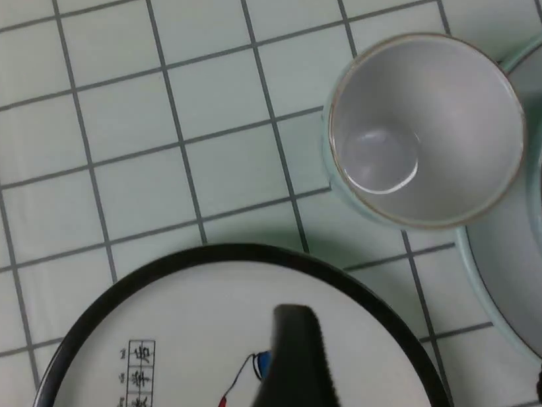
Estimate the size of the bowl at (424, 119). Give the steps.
Actual span ~ 7.3 cm
Edges: (323, 131), (525, 131)
Span in pixels = 525 - 323 = 202 px
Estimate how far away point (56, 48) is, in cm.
31.2
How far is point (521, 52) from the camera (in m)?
0.28
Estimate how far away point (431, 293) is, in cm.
29.0
